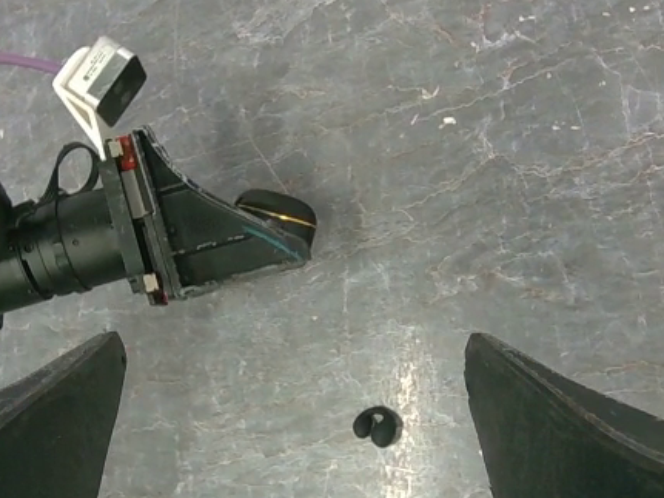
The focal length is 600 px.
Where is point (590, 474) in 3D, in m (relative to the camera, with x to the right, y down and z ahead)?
(0.037, 0.032, 0.087)

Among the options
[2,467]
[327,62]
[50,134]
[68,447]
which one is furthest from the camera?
[50,134]

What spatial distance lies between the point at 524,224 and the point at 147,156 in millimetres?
222

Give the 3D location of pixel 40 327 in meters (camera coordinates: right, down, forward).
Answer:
(-0.260, 0.070, 0.522)

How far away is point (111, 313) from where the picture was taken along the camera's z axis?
48.8cm

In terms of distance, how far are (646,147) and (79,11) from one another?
50.0 cm

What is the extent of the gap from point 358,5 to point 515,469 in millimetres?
383

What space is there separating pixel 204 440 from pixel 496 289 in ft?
0.77

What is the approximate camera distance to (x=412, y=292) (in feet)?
1.26

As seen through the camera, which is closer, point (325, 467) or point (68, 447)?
point (68, 447)

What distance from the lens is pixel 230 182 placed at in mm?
457

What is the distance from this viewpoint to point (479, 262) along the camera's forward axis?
368 millimetres

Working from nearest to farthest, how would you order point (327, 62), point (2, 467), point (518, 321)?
point (2, 467) → point (518, 321) → point (327, 62)

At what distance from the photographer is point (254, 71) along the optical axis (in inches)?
18.22

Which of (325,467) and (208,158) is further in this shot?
(208,158)

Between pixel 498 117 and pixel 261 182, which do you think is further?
pixel 261 182

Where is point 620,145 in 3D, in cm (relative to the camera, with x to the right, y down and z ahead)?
(16.1, -5.8, 34.6)

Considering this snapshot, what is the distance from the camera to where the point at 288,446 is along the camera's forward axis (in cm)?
40.2

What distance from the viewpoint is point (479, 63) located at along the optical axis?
0.39 metres

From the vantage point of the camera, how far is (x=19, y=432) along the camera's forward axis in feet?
0.30

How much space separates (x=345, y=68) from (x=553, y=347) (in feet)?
0.76

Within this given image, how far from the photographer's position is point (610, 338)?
0.33 meters

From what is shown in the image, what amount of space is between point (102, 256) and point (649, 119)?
31.5 centimetres
